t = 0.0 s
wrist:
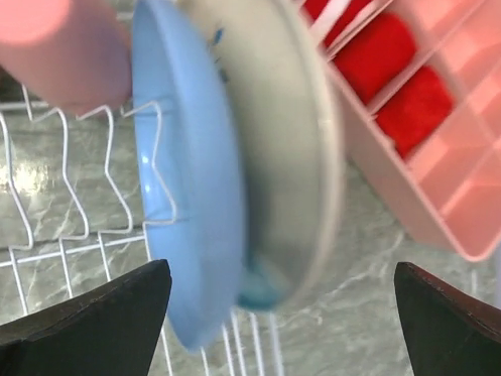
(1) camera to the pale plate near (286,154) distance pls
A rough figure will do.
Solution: ~8in
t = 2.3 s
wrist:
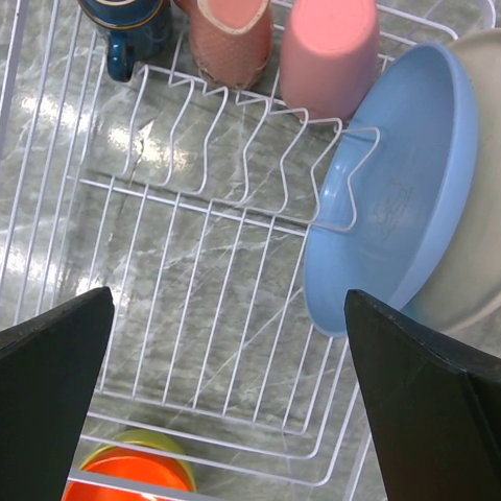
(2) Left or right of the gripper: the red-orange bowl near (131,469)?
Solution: left
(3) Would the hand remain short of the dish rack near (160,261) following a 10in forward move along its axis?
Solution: no
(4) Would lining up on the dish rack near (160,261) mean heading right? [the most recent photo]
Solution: no
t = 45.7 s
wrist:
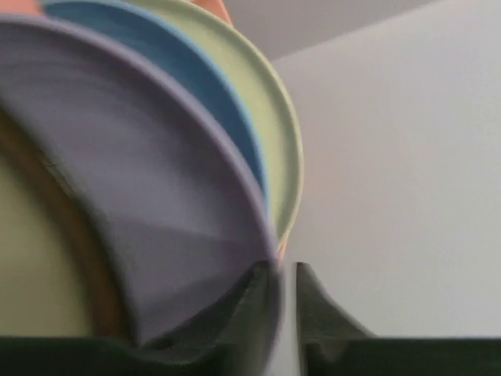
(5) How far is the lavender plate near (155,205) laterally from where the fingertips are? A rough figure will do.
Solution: 2in left
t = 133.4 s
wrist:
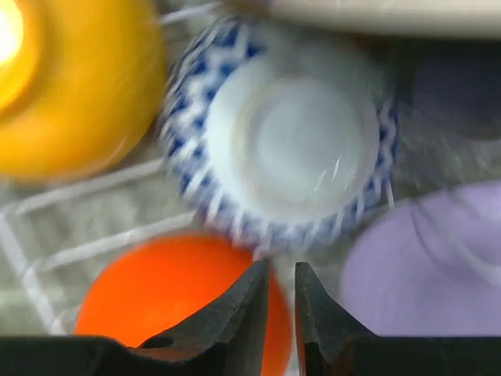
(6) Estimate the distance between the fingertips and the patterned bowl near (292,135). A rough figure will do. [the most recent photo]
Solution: ~2in
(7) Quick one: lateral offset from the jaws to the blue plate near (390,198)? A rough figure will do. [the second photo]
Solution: 4in right
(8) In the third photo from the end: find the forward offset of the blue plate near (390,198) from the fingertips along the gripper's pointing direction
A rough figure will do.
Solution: ~5in
